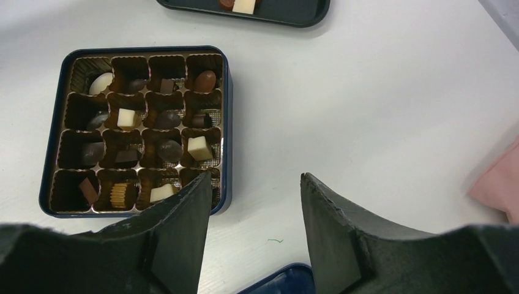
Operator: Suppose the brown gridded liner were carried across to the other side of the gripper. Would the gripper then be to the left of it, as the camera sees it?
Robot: Yes
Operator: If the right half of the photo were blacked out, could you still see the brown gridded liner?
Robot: Yes
